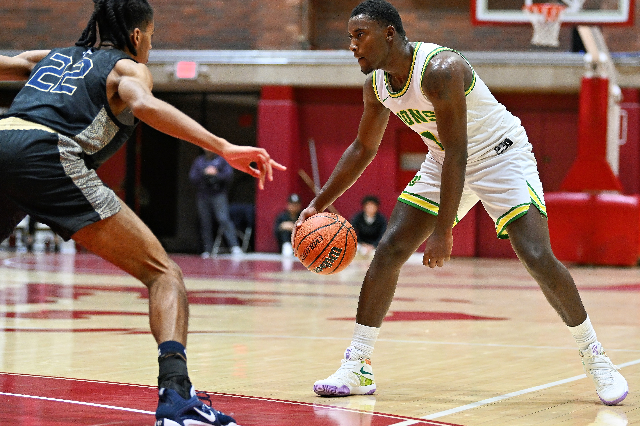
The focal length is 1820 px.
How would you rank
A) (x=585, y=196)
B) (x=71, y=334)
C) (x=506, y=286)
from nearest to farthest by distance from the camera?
1. (x=71, y=334)
2. (x=506, y=286)
3. (x=585, y=196)

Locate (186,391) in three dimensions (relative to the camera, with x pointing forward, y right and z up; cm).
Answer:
(621, -46, -61)

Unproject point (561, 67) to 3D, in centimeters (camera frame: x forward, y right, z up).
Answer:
(3105, 412, 248)

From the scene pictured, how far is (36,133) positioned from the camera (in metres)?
6.68

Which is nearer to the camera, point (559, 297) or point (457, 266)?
point (559, 297)

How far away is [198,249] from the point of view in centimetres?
3420

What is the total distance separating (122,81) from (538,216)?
90.5 inches

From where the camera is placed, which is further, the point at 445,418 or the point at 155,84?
the point at 155,84

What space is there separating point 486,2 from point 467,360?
1948cm

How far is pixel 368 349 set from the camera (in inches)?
328

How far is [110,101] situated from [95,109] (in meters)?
0.06

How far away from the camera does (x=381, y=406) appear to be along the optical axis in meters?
7.55

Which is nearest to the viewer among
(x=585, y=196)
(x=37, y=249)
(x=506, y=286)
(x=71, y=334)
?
(x=71, y=334)

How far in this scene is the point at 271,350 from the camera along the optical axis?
34.7 ft

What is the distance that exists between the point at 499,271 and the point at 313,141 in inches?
334

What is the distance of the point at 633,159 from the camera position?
31.6 metres

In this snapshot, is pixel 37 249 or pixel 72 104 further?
pixel 37 249

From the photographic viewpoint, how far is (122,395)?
771cm

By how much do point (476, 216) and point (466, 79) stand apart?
2518 cm

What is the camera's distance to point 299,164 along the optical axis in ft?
112

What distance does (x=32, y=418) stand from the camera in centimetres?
672

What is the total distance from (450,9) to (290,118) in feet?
11.6

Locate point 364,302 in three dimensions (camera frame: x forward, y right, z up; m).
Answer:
(8.38, 0.21, -0.41)
